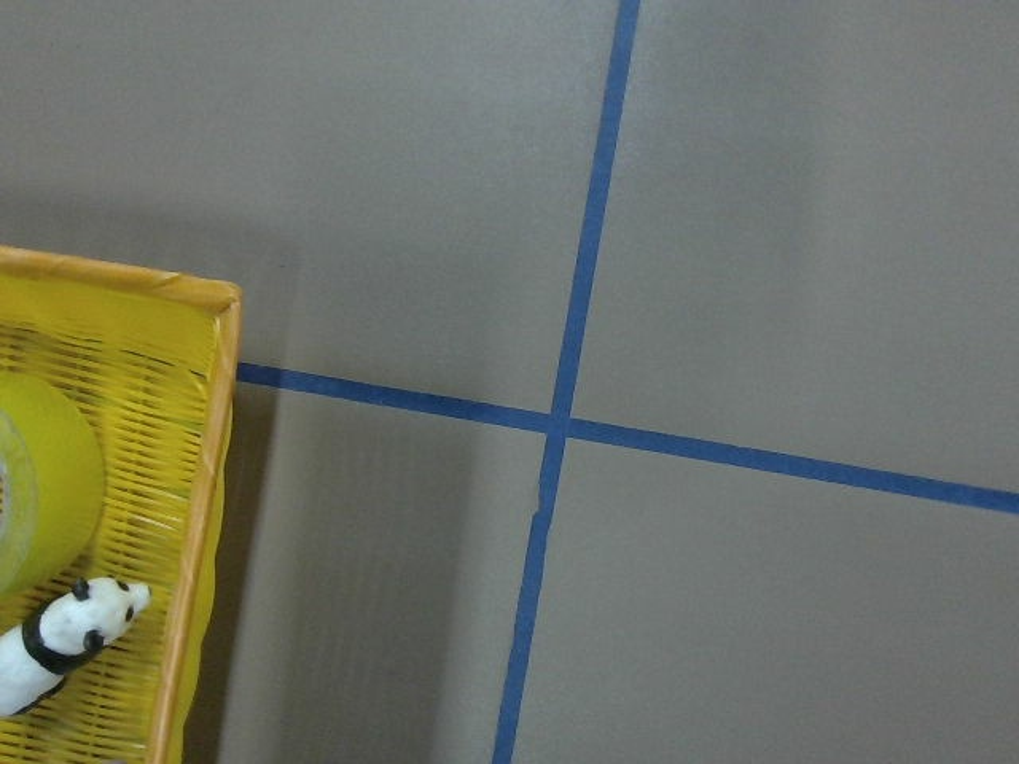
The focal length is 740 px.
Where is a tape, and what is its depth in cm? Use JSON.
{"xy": [51, 457], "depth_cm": 34.6}
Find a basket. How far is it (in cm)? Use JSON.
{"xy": [136, 343], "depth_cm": 36.8}
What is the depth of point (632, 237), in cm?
37.5
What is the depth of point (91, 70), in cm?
39.2
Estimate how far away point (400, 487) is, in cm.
37.8
